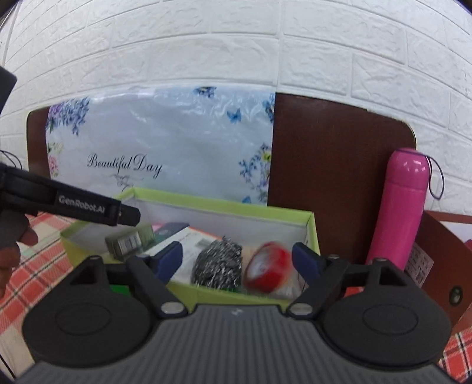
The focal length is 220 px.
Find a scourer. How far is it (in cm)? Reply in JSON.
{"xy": [218, 264], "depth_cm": 18.1}
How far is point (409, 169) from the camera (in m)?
0.198
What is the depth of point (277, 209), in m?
0.283
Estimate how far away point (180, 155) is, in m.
0.298
